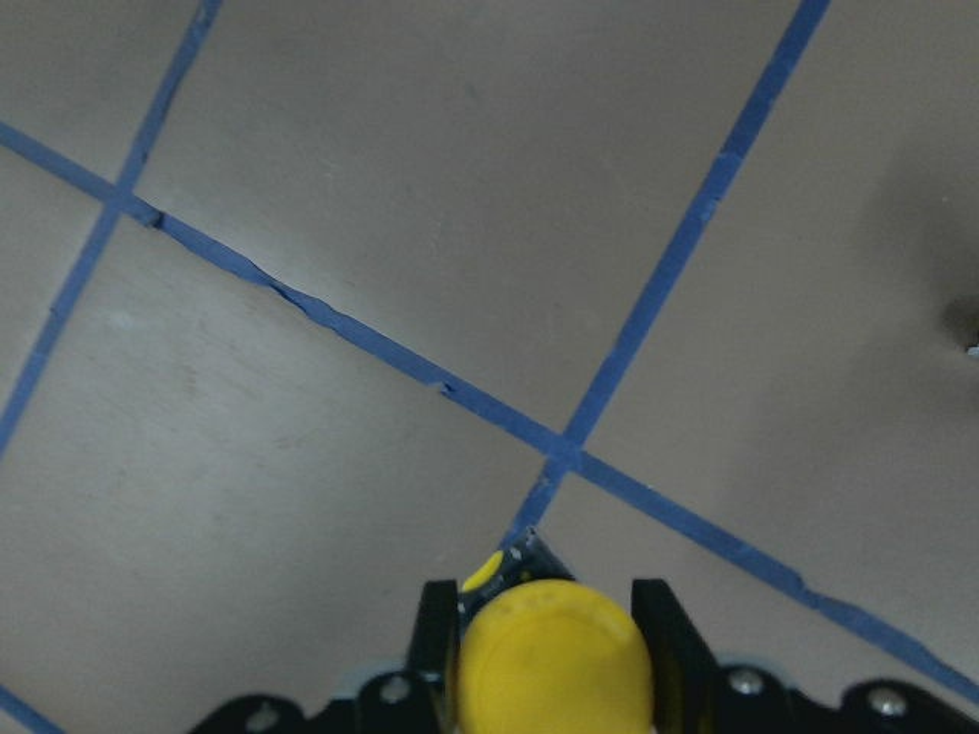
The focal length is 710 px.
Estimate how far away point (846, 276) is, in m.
0.28
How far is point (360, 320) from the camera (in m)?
0.31
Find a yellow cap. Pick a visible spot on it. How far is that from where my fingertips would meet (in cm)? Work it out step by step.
Where the fingertips would meet: at (544, 623), depth: about 16.0 cm
Yellow cap: at (552, 656), depth: about 13.6 cm
Ahead = object depth - fingertip depth = 13.6 - 16.0 = -2.4 cm
Right of the fingertips: about 0.0 cm
Down from the fingertips: about -0.2 cm
Straight-line distance = sqrt(ahead^2 + right^2 + down^2) = sqrt((-2.4)^2 + 0.0^2 + (-0.2)^2) = 2.4 cm
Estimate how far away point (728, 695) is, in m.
0.11
